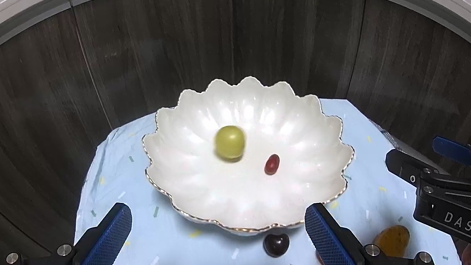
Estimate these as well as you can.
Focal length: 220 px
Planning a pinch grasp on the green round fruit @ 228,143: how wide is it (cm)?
roughly 4.5 centimetres

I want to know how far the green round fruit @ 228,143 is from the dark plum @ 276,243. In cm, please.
roughly 15.3 centimetres

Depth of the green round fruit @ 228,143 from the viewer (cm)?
roughly 31.0 centimetres

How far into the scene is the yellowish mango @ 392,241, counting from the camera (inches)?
roughly 7.0 inches

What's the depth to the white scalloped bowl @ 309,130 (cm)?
roughly 33.3 centimetres

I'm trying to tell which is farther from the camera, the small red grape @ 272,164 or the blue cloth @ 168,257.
the small red grape

